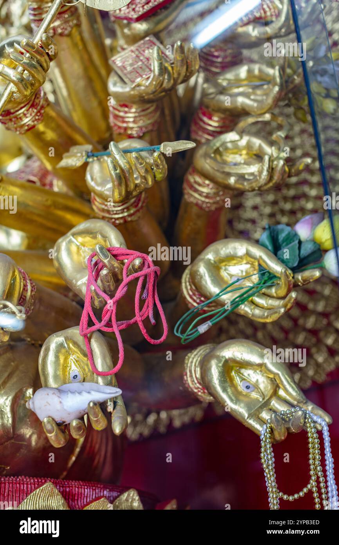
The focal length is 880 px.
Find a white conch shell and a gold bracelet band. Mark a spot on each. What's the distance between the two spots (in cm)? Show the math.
White conch shell: at (68, 400), depth ≈ 105.4 cm
Gold bracelet band: at (119, 209), depth ≈ 123.8 cm
Difference in the image plane ≈ 24.9 cm
Depth difference = 123.8 - 105.4 = 18.4 cm
Total distance = √(difference in the image plane² + depth difference²) = √(24.9² + 18.4²) = 31.0 cm
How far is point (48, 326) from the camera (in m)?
1.24
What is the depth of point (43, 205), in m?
1.37
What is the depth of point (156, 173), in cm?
116.2
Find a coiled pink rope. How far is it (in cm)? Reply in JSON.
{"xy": [112, 302], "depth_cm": 106.0}
